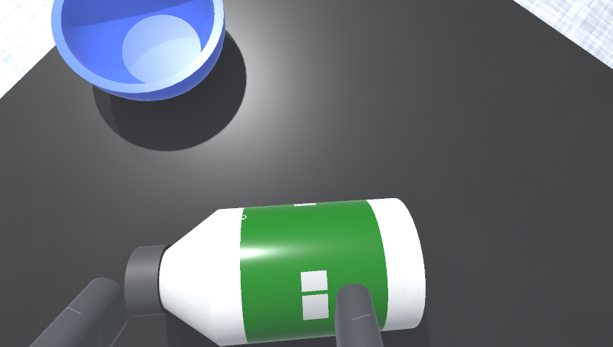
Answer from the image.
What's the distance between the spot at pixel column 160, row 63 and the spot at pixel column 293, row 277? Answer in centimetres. 14.9 centimeters
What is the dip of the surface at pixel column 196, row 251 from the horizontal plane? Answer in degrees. 42°
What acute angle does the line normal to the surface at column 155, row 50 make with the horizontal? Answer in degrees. 90°
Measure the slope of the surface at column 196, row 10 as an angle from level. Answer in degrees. 55°
